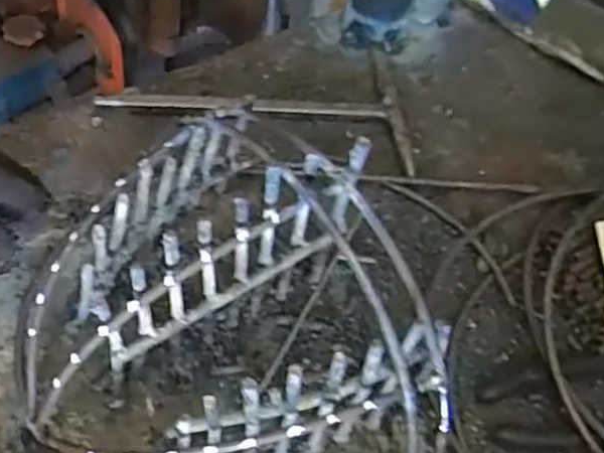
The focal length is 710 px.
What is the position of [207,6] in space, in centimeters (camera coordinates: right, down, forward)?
(-16.9, -39.3, 128.5)

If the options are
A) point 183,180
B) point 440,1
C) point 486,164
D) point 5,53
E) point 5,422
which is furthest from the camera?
point 5,53

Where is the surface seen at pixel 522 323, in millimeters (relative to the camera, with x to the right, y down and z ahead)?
(138, 61, 453)

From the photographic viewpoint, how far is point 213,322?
1.370ft

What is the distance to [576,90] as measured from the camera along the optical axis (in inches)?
22.50

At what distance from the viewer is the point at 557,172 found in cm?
51.9

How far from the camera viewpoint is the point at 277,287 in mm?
435

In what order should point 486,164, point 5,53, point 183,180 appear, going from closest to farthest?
1. point 183,180
2. point 486,164
3. point 5,53

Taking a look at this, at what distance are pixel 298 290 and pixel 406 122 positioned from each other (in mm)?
163

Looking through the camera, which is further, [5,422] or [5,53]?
[5,53]

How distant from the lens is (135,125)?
1.601 ft

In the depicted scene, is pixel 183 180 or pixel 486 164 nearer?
pixel 183 180

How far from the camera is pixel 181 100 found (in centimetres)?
49.6

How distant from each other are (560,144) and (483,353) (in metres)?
0.185

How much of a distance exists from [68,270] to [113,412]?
9.6 centimetres

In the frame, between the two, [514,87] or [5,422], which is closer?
[5,422]

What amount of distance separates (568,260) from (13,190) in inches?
13.22

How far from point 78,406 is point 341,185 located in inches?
7.36

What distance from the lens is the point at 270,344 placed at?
0.422 meters

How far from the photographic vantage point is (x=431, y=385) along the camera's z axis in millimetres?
348

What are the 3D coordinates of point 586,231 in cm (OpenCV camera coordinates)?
(17.5, 0.3, 45.3)

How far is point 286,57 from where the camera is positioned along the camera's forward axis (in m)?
0.554

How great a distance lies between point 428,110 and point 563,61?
0.419ft
